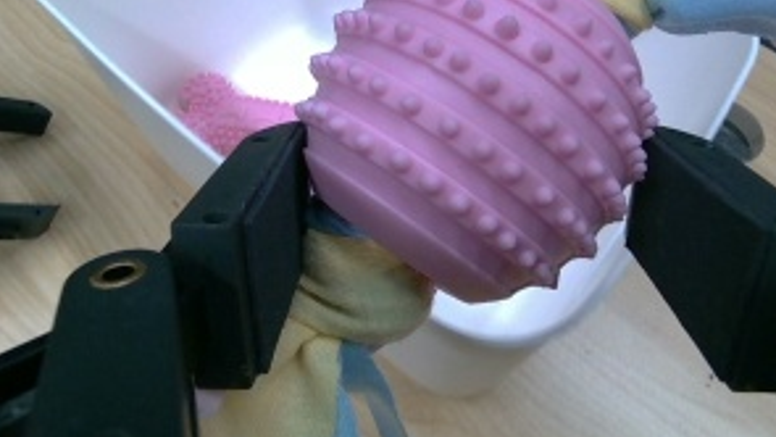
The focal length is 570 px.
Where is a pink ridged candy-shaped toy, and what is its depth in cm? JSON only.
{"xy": [477, 111], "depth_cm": 7.7}
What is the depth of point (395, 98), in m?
0.079
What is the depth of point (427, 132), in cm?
7.8
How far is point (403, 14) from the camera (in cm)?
8.5
